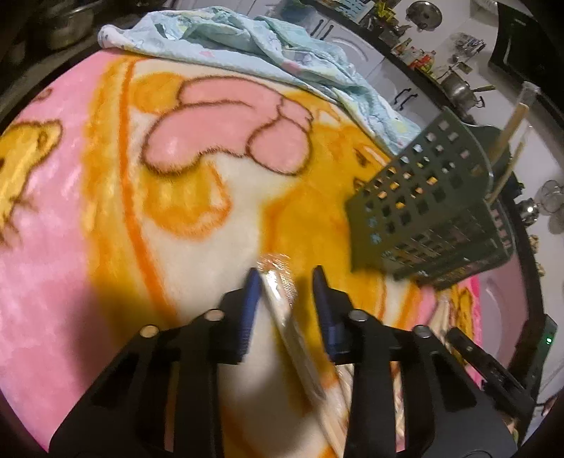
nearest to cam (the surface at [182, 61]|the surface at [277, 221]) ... the surface at [277, 221]
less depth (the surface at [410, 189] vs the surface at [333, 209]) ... the surface at [410, 189]
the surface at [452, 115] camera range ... 9.6 cm
